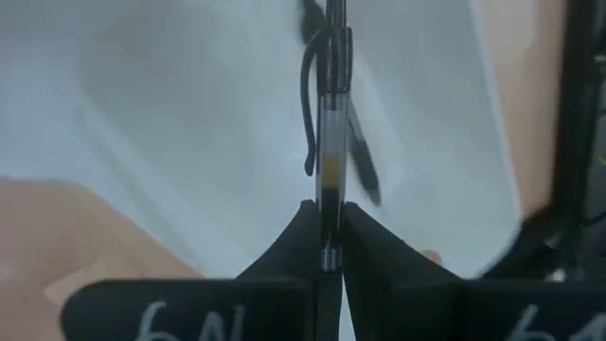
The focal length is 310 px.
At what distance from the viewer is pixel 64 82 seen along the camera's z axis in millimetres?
136

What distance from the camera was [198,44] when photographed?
149mm

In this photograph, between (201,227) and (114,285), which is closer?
(114,285)

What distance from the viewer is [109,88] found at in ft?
0.470

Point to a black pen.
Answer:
(331, 142)

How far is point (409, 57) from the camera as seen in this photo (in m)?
0.191

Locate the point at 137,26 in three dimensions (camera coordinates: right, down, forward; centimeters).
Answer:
(-7.4, -6.5, 13.8)

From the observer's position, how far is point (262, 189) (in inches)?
7.62

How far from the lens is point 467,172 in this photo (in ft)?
0.819

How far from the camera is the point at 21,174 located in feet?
0.475

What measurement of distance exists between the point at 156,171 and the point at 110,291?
0.472ft

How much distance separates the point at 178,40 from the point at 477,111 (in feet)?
0.681

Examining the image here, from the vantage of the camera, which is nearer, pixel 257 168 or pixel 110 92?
pixel 110 92

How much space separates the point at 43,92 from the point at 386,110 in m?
0.182

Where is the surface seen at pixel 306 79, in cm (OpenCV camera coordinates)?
(0.3, -5.2, 17.5)

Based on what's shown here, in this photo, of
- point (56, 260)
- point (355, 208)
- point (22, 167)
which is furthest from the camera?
point (56, 260)

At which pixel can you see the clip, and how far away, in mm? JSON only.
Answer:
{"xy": [308, 105], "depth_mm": 182}

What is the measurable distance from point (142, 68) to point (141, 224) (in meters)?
0.086

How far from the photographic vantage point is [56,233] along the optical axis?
0.160 metres
